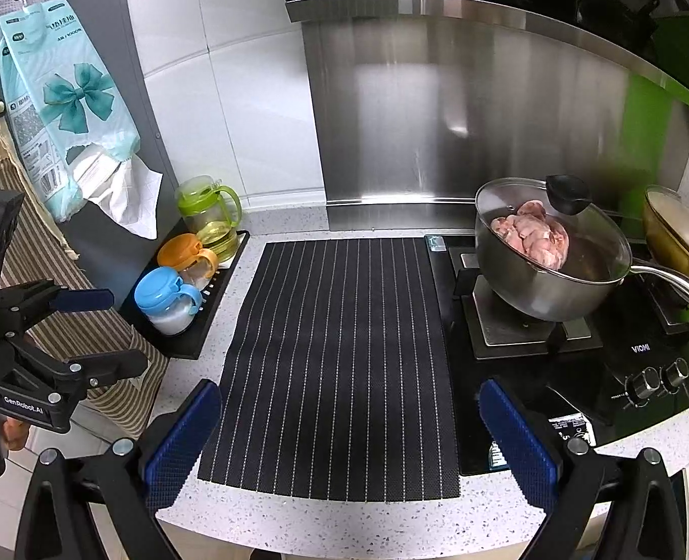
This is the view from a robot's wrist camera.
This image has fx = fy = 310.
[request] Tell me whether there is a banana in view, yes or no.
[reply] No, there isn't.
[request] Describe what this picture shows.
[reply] A kitchen counter with a striped cloth mat, lidded seasoning jars and a gas stove holding a pot of raw-looking meat, with black and blue gripper parts at the edges.
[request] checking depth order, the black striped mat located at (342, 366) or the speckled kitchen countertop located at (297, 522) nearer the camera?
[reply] The speckled kitchen countertop.
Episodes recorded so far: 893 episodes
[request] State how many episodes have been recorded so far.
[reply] So far, 893 episodes have been recorded.
